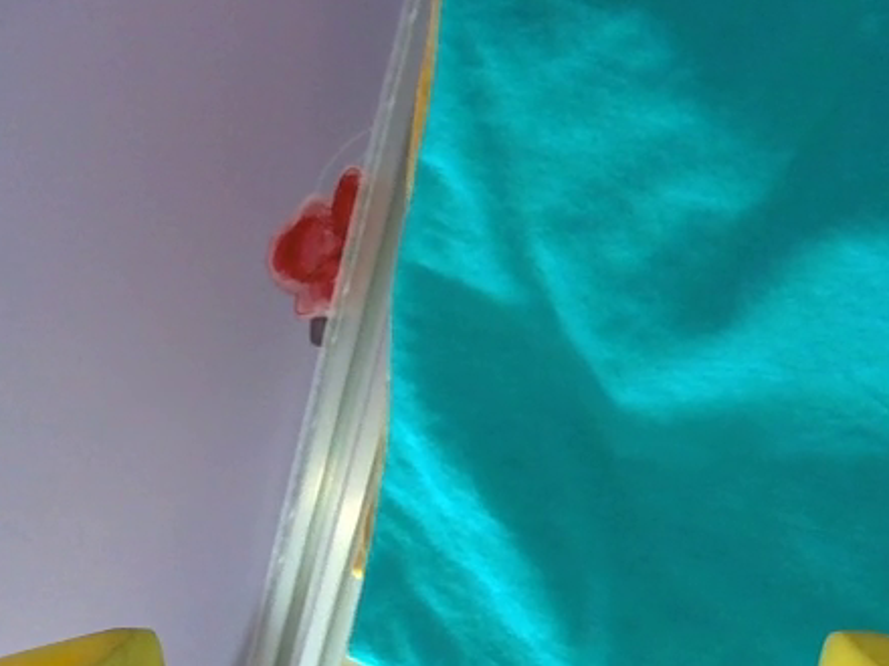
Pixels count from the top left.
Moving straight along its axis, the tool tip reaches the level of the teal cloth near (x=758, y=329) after 8.0 centimeters.
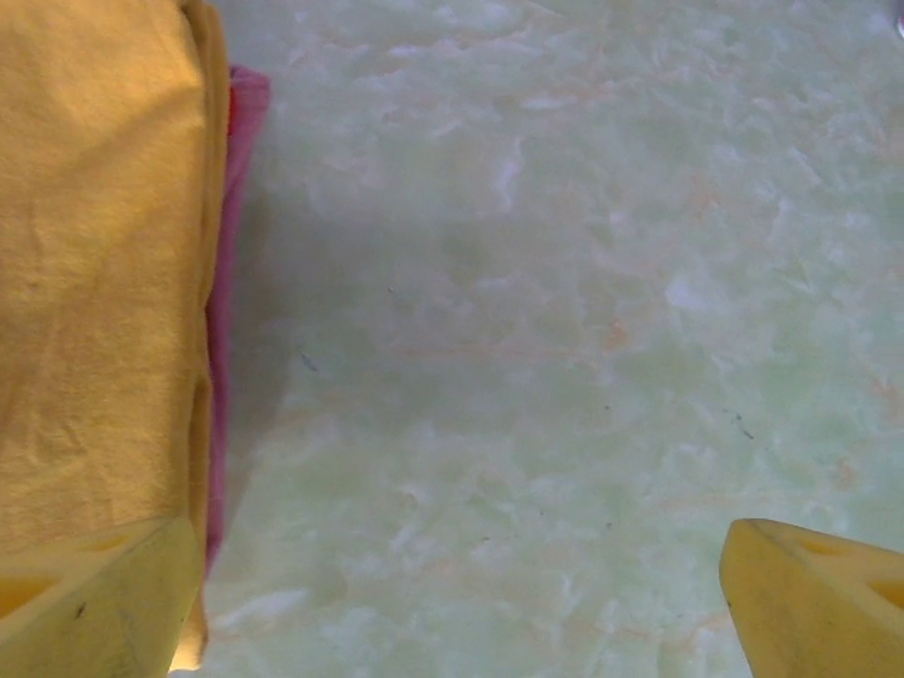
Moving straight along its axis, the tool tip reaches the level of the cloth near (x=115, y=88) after 9.7 centimeters.
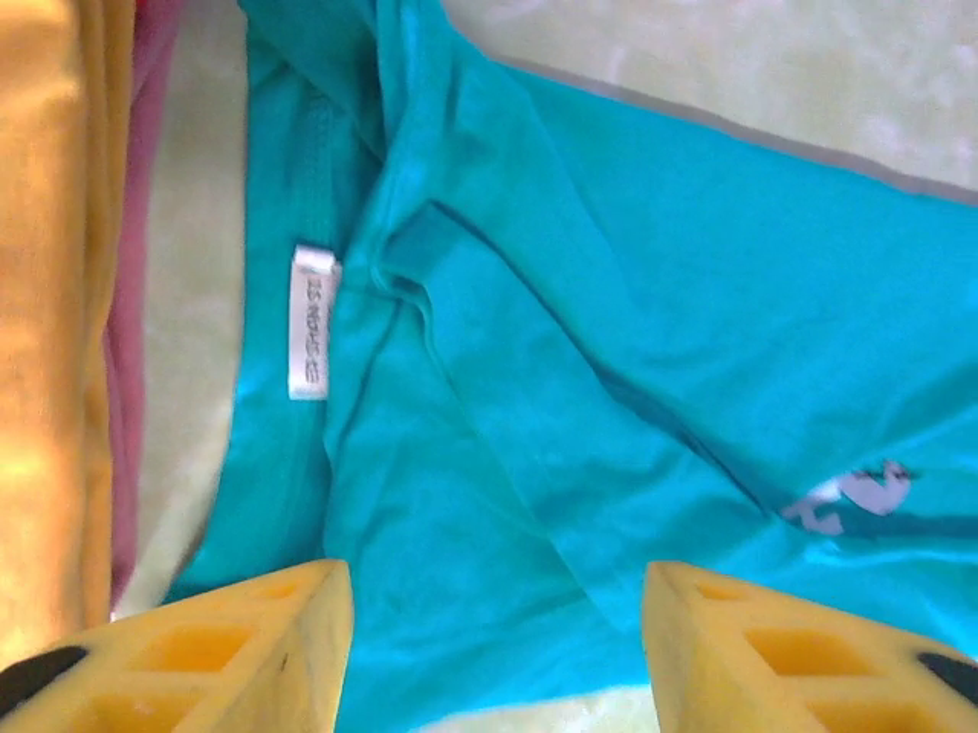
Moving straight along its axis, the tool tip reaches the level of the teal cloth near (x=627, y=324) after 11.4 centimeters.
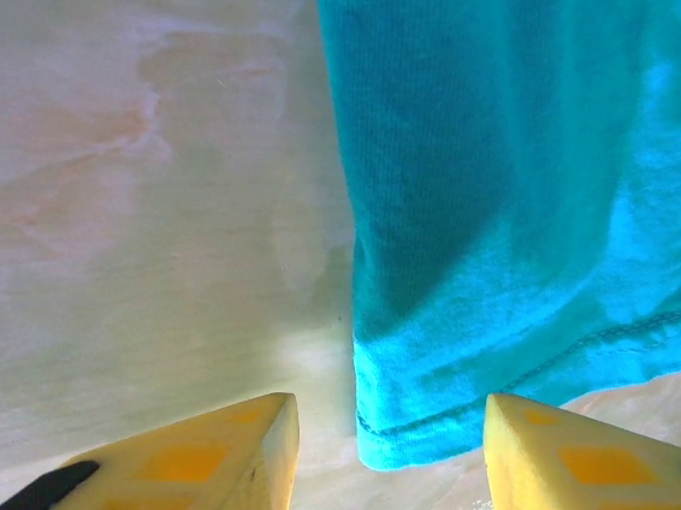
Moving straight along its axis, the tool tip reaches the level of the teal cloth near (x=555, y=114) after 1.7 centimeters.
